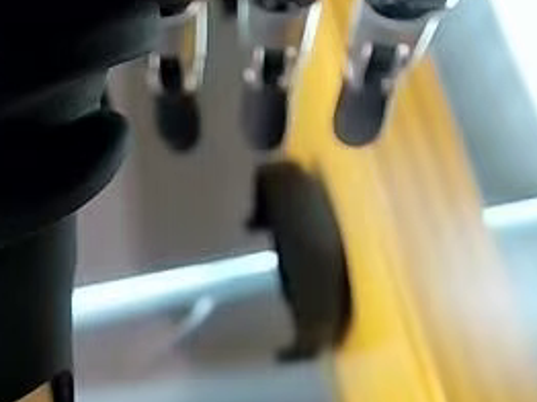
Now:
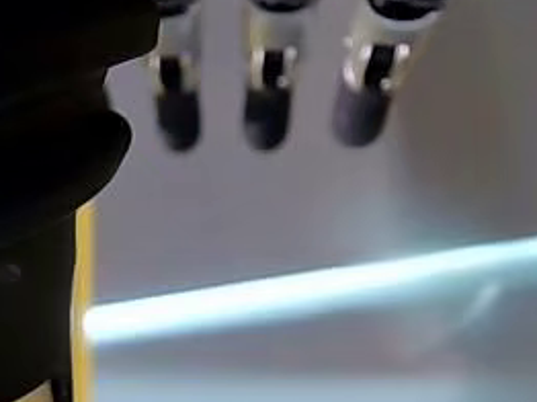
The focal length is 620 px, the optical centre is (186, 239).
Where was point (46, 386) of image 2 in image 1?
on the gripper
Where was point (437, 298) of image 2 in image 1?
[164, 311]
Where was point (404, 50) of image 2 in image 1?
on the gripper
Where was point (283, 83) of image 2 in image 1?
on the gripper
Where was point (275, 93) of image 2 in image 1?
on the gripper
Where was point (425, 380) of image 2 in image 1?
[153, 381]
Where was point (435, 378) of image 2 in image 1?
[161, 379]
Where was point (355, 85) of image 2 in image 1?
on the gripper
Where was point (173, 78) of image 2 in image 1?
on the gripper
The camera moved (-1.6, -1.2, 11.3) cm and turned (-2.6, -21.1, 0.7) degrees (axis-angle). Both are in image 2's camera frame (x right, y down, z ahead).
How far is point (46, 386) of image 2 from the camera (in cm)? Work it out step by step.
Same point in image 1: it moves with the camera, so can't triangulate
Depth by eye ≈ 8.4 cm
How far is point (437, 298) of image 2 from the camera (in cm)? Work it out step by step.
Same point in image 1: (164, 311)
Lens distortion: small
Corrected for the turn = (164, 311) rotated by (2.6, 21.1, -0.7) degrees = (401, 284)
Disparity in x = 401 - 437 = -36 px
Pixels from centre = 401 - 186 = 215 px
Depth = (focal length × move right - pixels from centre × move ahead) / disparity = (620 × (-1.6) - 215 × 11.3) / (-36) = (-992 - 2429.5) / (-36) = -3421.5 / (-36) = 95.0 cm
